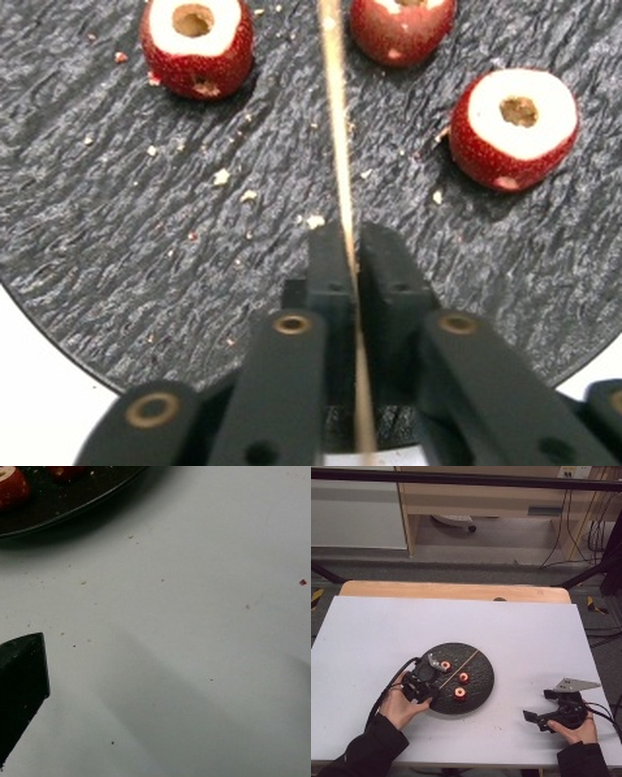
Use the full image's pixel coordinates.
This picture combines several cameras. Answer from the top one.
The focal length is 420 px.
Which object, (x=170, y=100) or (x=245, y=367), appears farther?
(x=170, y=100)

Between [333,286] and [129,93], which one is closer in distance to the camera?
[333,286]

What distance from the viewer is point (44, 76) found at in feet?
0.387

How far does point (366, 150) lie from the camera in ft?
0.407

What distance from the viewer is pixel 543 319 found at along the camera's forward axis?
0.349 ft

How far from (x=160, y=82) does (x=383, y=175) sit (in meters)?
0.072

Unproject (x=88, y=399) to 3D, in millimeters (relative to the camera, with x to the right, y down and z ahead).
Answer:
(-64, 48, 120)

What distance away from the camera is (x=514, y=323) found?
4.22 inches

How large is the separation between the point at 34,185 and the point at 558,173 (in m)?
0.144

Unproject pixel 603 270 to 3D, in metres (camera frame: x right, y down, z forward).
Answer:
(0.075, 0.010, 0.108)

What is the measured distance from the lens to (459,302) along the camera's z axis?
111 millimetres

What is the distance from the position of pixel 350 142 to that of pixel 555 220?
60mm

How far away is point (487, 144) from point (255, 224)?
0.063m

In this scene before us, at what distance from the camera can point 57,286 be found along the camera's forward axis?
0.104m

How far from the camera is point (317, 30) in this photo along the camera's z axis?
131 millimetres

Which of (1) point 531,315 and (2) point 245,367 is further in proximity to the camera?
(1) point 531,315

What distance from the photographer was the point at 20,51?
117 millimetres
